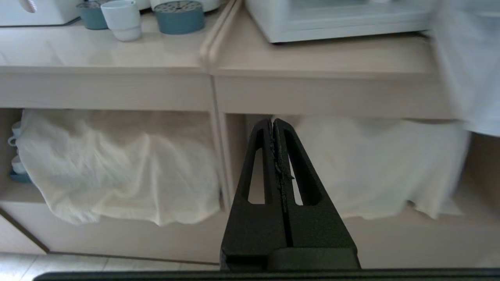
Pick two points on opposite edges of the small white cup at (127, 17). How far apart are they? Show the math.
Physical size ≈ 7.4 cm
Edge pixels: (107, 26), (139, 13)
Size in the image = √((139 - 107)² + (26 - 13)²) = 35 px
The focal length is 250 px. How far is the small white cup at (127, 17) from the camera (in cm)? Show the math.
Depth = focal length · physical size / size in the image = 250 · 7.4 / 35 = 52.9 cm
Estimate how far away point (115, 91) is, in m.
0.51
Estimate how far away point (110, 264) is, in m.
1.06
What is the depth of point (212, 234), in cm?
86.9
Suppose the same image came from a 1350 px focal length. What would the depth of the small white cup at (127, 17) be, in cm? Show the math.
Depth = focal length · physical size / size in the image = 1350 · 7.4 / 35 = 285.4 cm
